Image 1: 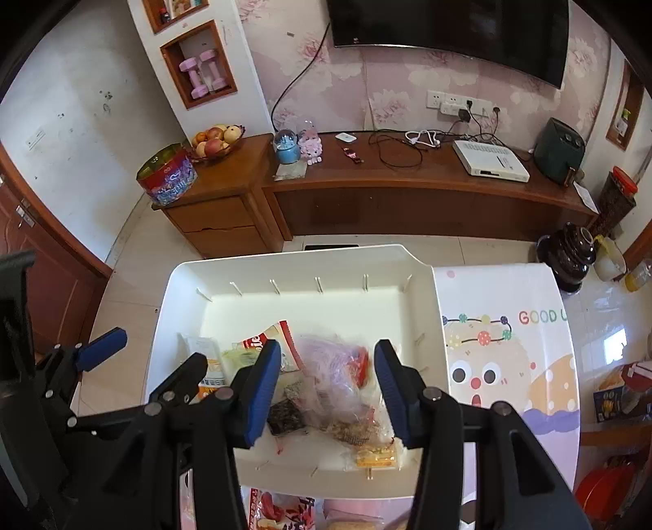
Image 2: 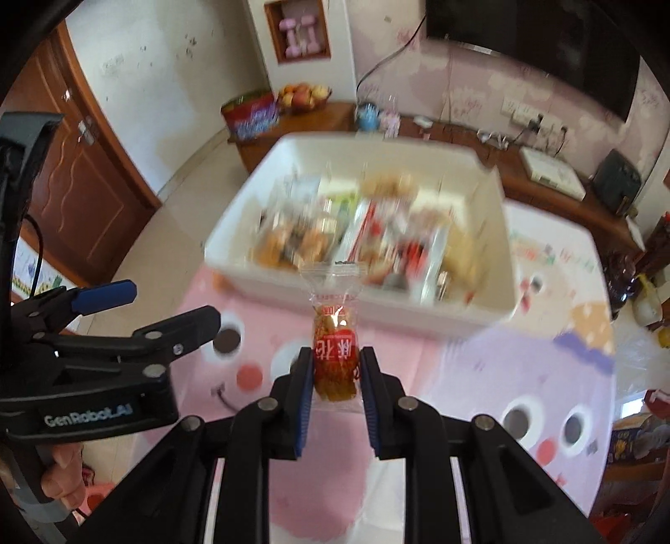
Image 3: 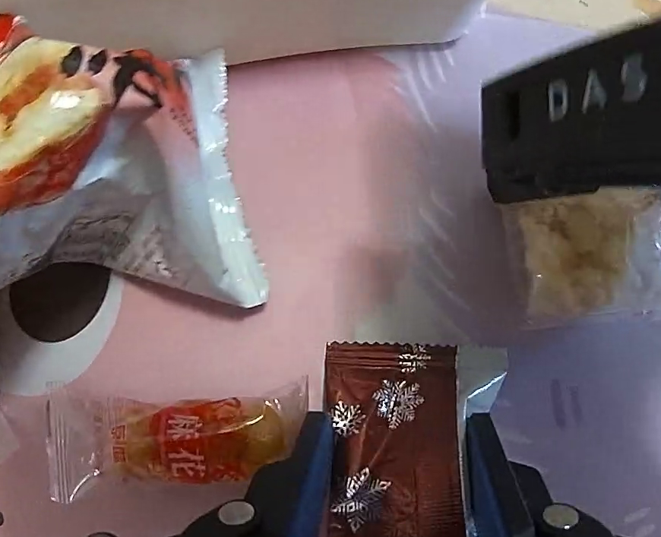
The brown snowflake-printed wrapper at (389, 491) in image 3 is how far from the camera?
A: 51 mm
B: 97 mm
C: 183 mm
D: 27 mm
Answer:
B
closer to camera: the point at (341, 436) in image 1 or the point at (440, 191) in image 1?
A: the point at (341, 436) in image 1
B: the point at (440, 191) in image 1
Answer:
A
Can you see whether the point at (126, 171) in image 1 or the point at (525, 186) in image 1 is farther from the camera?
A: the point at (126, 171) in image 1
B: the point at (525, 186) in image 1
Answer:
A
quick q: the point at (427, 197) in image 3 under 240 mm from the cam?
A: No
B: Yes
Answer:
B
